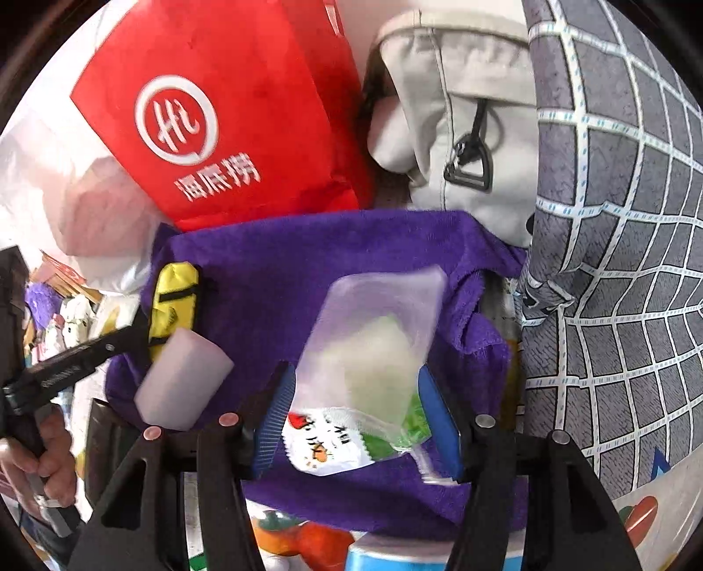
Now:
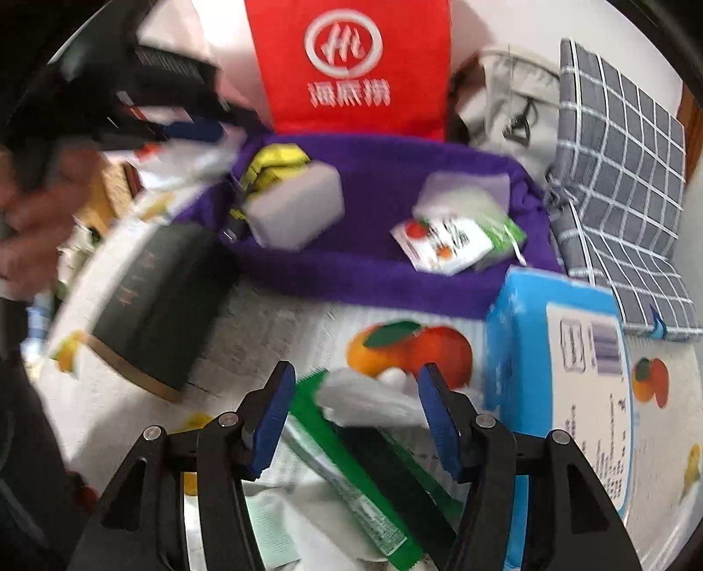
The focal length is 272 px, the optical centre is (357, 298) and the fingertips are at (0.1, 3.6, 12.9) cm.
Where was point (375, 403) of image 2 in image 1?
out of view
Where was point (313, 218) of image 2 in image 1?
[194, 395]
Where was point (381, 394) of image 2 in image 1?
out of view
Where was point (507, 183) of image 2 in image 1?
[438, 287]
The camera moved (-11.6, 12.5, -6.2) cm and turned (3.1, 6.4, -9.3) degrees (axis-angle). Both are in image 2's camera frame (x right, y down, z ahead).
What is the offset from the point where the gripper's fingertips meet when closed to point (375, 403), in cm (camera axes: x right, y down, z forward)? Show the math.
Same point in image 1: out of view, so can't triangulate
Depth ≈ 13.0 cm
Right of the camera ≈ 0.9 cm
Down from the camera ≈ 5.3 cm
Offset = (right, down, depth) - fingertips = (0.9, 5.3, 13.0) - (0.1, 3.6, 12.9) = (0.8, 1.7, 0.1) cm
Would closing now pinch that exact spot? maybe
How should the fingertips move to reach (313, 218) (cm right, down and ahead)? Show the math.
Same point in image 1: (194, 395)
Lens distortion: too large to triangulate
Depth ≈ 21.3 cm
Right of the camera ≈ -3.5 cm
Down from the camera ≈ -6.6 cm
Offset = (right, down, depth) - fingertips = (-3.5, -6.6, 21.3) - (0.1, 3.6, 12.9) = (-3.6, -10.2, 8.4) cm
Would closing now pinch that exact spot? no
